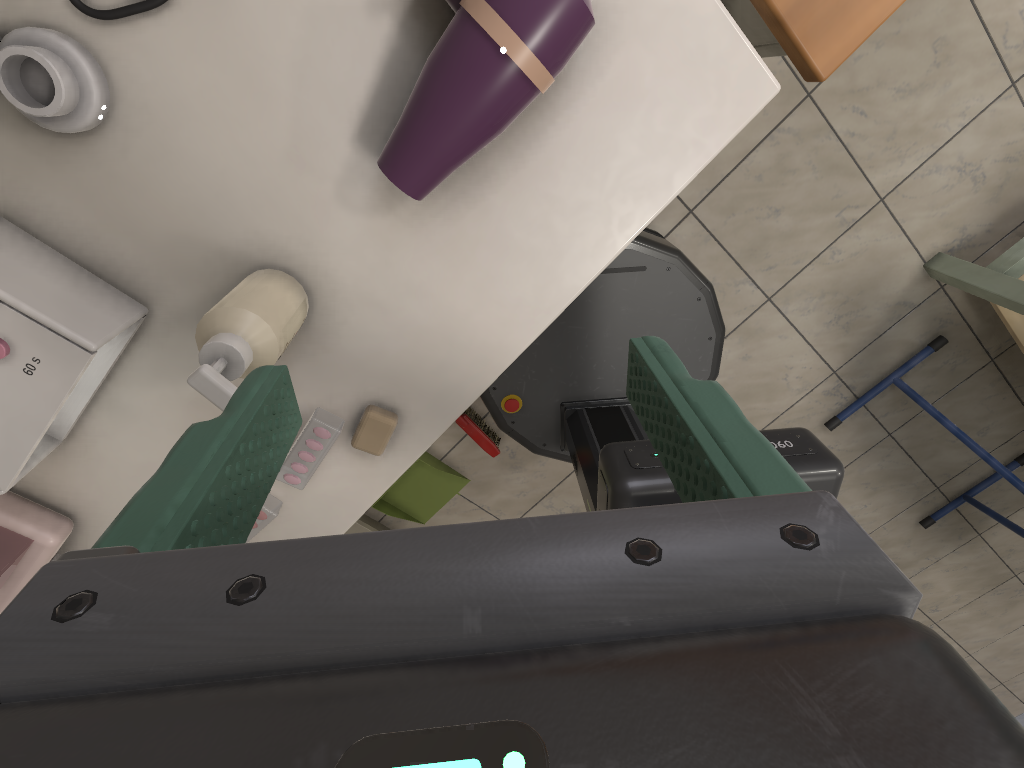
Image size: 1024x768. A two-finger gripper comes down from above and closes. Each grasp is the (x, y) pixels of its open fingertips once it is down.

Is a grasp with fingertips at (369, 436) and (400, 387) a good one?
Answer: No

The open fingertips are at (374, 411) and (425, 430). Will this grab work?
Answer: No

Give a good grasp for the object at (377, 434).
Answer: [[349, 416], [400, 435]]

